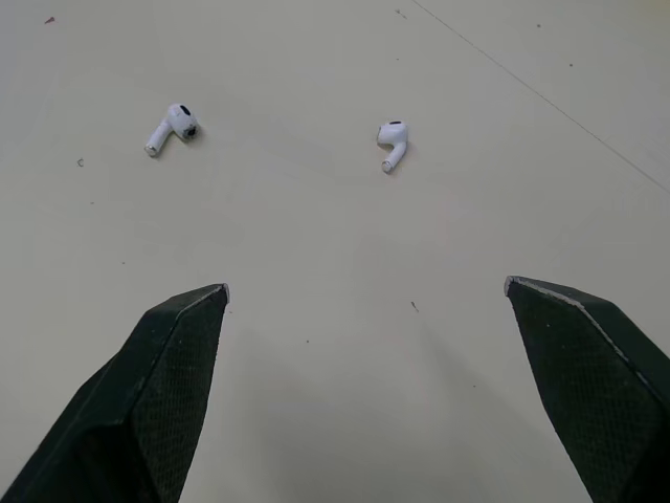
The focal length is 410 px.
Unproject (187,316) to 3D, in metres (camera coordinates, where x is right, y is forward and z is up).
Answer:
(-0.028, 0.077, -0.012)

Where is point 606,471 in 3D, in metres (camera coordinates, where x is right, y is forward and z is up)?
(0.045, 0.066, -0.036)

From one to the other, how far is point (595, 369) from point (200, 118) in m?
0.196

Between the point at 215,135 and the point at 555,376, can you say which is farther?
the point at 215,135

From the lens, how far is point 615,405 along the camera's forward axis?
65mm

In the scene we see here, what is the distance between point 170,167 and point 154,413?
0.155 m

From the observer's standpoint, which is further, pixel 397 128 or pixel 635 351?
pixel 397 128

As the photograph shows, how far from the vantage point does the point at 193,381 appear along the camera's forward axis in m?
0.078

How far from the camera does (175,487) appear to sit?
68 mm

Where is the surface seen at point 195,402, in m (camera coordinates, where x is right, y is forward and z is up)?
(-0.027, 0.079, -0.029)

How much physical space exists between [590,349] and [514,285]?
0.107ft

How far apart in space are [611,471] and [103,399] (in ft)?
0.264

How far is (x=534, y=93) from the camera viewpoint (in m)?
0.250

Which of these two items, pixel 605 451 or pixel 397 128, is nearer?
pixel 605 451

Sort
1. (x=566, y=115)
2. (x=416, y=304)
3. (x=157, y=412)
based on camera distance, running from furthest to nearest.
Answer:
(x=566, y=115) → (x=416, y=304) → (x=157, y=412)

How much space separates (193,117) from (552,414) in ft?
0.610

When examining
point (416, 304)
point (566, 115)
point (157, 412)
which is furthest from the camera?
point (566, 115)

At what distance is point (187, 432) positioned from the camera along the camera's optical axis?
7.4cm

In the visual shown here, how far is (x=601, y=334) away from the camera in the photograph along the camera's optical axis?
0.222 feet

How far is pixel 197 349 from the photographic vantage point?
81 millimetres

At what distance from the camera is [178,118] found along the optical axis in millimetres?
192

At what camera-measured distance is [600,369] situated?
67 millimetres
